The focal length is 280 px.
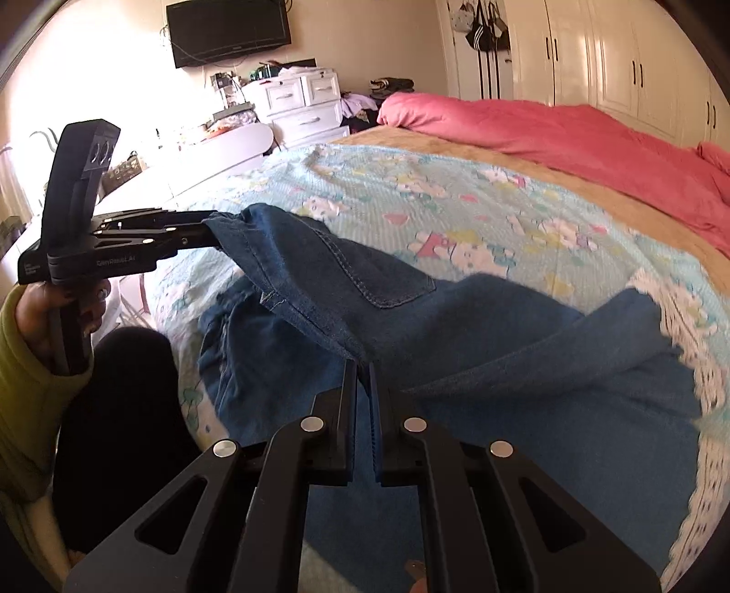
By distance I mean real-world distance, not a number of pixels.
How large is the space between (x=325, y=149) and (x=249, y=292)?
0.62 metres

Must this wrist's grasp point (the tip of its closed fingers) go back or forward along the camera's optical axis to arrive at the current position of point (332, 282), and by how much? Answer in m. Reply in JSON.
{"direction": "forward", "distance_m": 0.038}

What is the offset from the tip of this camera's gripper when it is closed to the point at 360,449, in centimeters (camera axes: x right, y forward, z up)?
(-0.2, 1.7, -5.1)

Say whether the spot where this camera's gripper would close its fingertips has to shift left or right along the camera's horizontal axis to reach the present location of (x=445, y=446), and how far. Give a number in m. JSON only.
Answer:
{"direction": "right", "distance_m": 0.021}

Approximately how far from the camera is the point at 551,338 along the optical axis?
0.563 feet

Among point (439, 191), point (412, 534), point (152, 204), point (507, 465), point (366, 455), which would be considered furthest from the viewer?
point (152, 204)

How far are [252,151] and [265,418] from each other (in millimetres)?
1438

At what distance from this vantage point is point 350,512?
122 mm

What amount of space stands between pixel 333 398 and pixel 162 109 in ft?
5.70

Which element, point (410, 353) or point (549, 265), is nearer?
point (410, 353)

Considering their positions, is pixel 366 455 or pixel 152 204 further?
pixel 152 204

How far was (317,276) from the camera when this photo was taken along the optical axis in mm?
162

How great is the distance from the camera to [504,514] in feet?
0.14

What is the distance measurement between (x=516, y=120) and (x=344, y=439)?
2.573 feet

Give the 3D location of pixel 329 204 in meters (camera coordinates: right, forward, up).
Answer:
(-0.051, 0.416, 0.150)

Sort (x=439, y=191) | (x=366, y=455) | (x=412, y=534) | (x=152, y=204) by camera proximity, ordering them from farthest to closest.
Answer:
(x=152, y=204) → (x=439, y=191) → (x=366, y=455) → (x=412, y=534)

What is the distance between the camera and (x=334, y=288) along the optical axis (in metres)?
0.17

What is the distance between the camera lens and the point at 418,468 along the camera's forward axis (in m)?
0.06

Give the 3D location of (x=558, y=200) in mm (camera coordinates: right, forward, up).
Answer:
(319, 352, 162)

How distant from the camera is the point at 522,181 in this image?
411 mm

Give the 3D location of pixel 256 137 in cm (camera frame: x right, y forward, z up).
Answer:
(-54.7, 119.4, 83.7)

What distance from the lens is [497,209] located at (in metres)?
0.35

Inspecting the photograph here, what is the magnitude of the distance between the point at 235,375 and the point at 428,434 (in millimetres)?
160

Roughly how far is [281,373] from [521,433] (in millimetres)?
165

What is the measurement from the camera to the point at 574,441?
123mm

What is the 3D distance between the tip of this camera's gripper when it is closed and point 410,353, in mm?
47

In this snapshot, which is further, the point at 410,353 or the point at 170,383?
the point at 170,383
